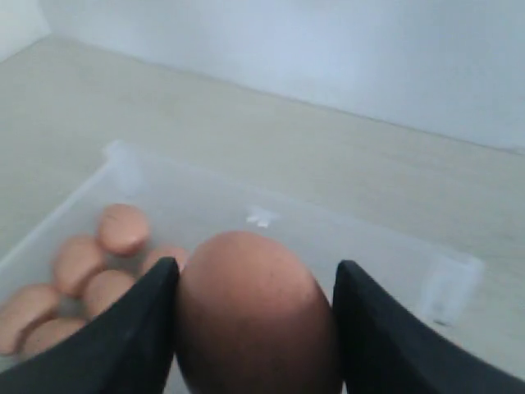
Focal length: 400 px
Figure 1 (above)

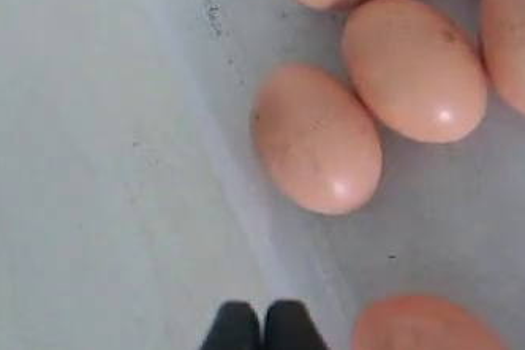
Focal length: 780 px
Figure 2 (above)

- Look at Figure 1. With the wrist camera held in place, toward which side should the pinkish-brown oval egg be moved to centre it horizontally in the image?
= right
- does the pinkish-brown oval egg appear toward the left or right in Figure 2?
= right
